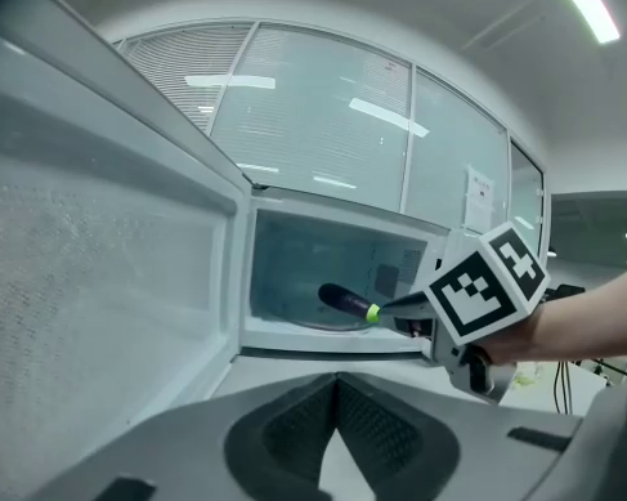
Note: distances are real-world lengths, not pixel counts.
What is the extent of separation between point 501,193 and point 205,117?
211.9cm

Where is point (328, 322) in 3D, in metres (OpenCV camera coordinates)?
(0.027, 0.133, 0.339)

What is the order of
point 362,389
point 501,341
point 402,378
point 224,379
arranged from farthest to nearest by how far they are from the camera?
1. point 402,378
2. point 224,379
3. point 501,341
4. point 362,389

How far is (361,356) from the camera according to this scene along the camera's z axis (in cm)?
30.5

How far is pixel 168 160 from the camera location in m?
0.103

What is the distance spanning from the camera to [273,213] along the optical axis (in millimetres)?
276

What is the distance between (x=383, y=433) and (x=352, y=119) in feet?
4.086

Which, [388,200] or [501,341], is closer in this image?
[501,341]

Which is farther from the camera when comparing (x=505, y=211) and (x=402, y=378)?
(x=505, y=211)

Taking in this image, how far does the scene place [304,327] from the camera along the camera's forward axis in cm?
30.5

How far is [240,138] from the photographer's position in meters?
0.913

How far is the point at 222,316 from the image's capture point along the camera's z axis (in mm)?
217

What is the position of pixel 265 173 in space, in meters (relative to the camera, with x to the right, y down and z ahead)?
(-0.234, -0.380, 0.936)

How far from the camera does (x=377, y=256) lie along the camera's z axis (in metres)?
0.494

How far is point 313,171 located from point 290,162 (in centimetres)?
12.2

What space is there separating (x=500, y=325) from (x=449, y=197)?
132.6 cm

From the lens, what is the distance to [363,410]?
0.066m

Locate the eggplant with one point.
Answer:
(344, 300)
